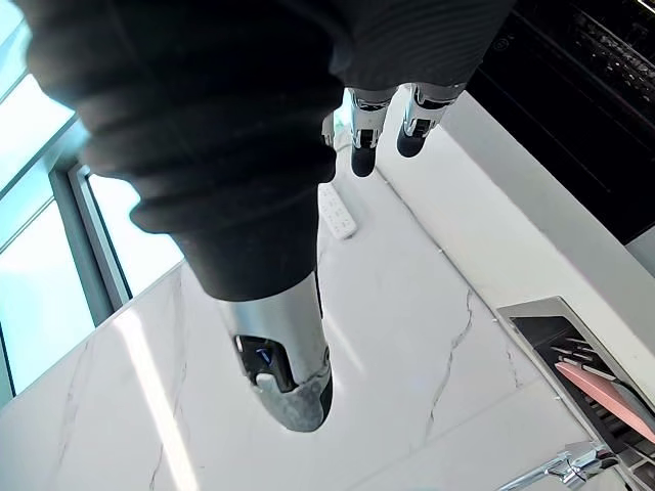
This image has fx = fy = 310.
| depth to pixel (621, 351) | 24.6 cm |
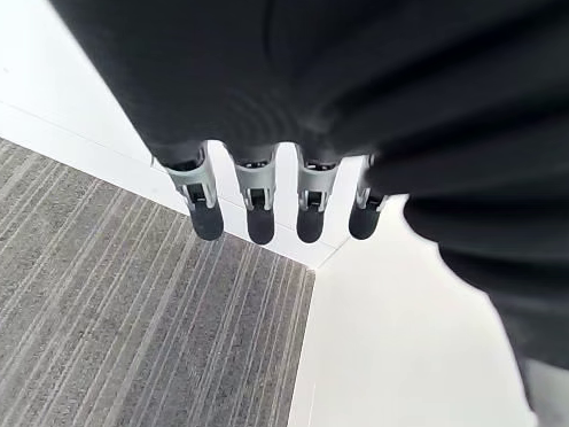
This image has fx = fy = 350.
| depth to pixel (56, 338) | 53.7 cm |
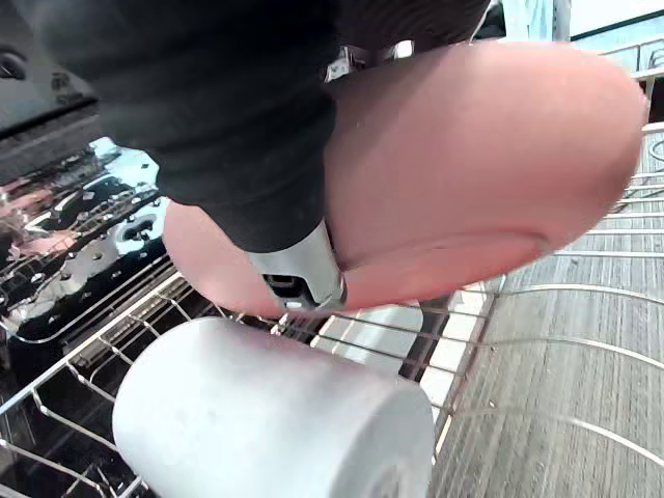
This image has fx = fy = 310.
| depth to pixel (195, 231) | 11.7 cm |
